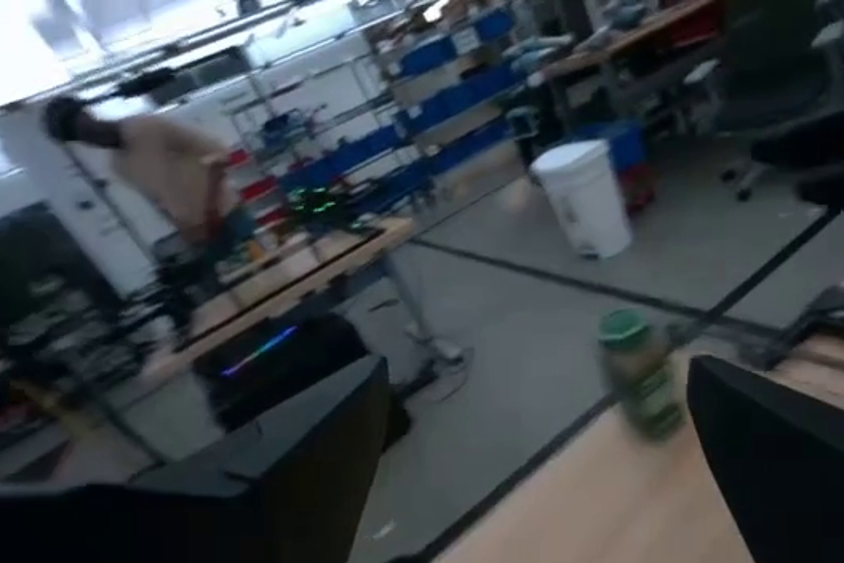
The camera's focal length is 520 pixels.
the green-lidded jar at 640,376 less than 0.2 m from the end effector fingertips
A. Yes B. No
B
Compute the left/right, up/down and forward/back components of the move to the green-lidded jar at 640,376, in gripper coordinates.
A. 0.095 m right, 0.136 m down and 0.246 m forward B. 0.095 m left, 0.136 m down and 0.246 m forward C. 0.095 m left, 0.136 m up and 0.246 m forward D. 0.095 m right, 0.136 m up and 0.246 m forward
A
